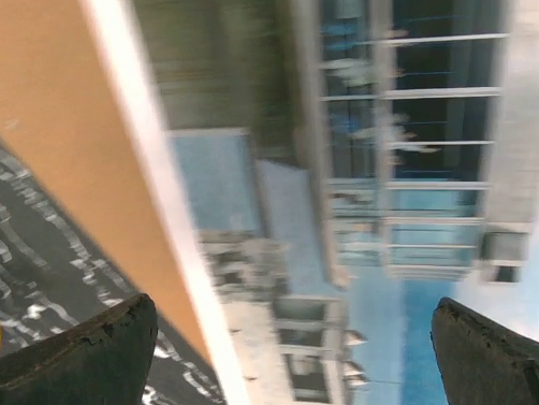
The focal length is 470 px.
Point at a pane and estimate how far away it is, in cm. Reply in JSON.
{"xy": [451, 63], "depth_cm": 15.0}
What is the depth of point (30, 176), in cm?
22.1
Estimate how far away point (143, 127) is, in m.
0.189
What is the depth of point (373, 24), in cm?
14.7
